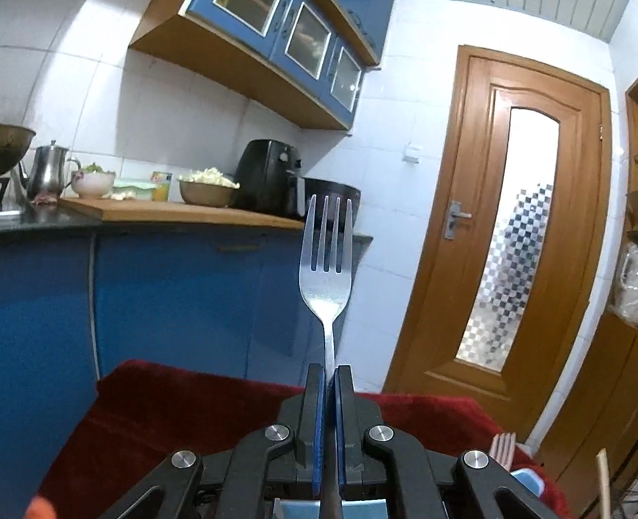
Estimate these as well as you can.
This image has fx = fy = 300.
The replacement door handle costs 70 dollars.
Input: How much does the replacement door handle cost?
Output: The replacement door handle costs 70 dollars.
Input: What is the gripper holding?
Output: A metal fork
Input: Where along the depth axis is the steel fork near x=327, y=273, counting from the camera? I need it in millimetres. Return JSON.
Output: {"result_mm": 143}
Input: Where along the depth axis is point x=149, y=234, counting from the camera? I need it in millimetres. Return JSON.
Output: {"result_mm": 484}
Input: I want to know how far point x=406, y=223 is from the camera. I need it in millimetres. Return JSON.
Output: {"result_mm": 1396}
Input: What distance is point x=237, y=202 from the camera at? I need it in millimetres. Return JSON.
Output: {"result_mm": 1065}
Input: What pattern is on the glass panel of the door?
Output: The glass has a mosaic-like pattern of small light and dark squares.
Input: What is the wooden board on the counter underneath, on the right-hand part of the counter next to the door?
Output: A black appliance and bowls
